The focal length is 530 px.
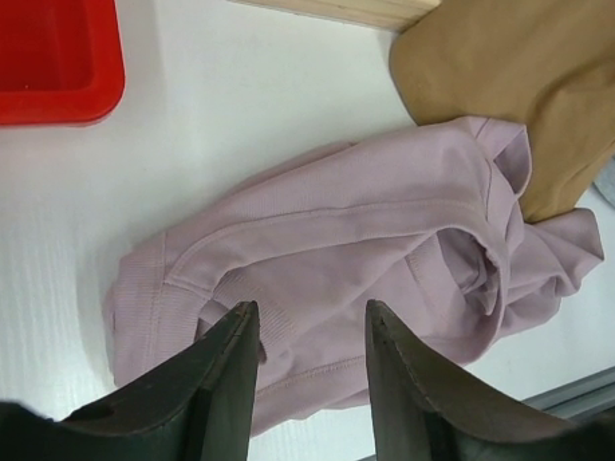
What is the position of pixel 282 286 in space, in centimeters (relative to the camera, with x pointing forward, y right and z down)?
(30.2, -1.5, 3.2)

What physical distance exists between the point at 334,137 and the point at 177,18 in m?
0.127

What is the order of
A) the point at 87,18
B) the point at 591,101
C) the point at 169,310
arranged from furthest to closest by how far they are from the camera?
the point at 591,101
the point at 169,310
the point at 87,18

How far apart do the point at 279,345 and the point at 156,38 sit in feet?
0.639

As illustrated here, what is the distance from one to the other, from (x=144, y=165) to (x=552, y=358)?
39.3 centimetres

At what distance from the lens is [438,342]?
374 millimetres

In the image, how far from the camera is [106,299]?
0.949 ft

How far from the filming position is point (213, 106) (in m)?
0.330

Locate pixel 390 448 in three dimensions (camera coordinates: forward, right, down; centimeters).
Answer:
(9.5, 1.5, 4.0)

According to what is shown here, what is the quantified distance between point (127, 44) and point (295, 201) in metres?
0.135

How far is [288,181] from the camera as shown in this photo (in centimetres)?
32.7

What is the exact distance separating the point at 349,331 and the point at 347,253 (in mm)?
49

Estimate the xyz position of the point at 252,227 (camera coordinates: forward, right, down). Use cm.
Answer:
(30.8, -3.2, -0.2)

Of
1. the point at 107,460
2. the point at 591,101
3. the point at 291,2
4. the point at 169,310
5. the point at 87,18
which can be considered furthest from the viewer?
the point at 591,101

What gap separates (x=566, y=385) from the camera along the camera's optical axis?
0.484 m

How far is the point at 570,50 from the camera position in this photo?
1.202 ft

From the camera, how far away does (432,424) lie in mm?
65

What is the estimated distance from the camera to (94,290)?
296 millimetres

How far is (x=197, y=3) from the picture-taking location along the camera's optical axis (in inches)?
12.87

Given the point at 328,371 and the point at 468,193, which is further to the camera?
the point at 468,193

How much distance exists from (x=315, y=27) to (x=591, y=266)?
0.284 metres

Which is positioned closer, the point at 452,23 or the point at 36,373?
the point at 36,373

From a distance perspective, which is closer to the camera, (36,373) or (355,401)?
(36,373)
